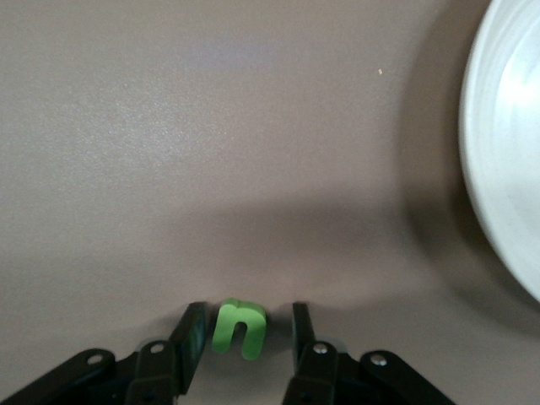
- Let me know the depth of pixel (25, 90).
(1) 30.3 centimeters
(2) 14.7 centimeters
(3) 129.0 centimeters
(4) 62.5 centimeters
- 2
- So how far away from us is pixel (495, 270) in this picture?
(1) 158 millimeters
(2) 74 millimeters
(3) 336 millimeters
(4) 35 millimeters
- 1
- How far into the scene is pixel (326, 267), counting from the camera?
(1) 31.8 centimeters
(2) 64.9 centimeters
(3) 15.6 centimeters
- 3
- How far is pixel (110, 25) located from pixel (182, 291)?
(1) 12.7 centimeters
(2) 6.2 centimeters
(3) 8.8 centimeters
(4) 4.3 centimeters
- 1
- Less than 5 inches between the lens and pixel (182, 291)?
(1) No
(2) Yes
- 1
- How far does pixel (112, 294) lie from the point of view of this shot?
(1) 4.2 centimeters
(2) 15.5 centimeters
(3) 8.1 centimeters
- 2
